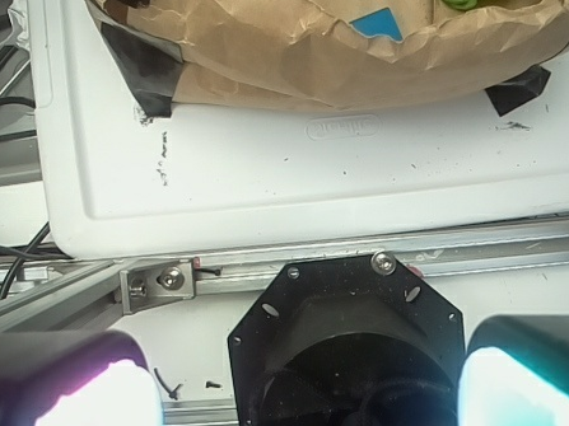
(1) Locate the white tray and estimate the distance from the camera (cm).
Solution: (327, 167), 27.5 centimeters
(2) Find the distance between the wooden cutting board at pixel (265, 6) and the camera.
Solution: no wooden cutting board in this image
